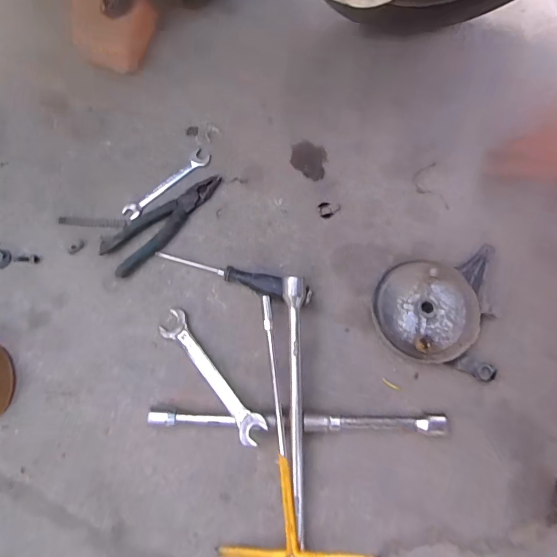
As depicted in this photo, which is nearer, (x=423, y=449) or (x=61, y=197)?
(x=423, y=449)

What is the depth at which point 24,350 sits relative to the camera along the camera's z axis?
1.662ft

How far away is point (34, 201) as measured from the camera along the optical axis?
54.1 centimetres

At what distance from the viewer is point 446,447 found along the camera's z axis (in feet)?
1.581

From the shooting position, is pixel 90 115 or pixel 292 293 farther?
pixel 90 115

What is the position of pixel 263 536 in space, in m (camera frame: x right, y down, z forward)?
(-0.018, 0.290, 0.472)

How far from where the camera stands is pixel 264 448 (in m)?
0.473

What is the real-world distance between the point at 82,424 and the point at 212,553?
8.46 inches

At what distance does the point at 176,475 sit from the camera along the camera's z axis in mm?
484

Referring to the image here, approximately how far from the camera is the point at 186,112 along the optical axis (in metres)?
0.561

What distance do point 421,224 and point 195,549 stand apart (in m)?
0.487

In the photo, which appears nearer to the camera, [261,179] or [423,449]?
[423,449]

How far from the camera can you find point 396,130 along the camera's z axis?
556mm

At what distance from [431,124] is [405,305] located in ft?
0.892

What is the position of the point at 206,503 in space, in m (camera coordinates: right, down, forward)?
(-0.085, 0.261, 0.480)

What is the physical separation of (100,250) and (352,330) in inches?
13.87

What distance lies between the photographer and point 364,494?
1.583 ft

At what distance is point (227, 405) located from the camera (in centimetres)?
47.3

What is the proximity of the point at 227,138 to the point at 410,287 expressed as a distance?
0.331 m

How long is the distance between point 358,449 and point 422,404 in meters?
0.095

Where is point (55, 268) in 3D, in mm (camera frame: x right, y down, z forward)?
(-306, -16, 525)
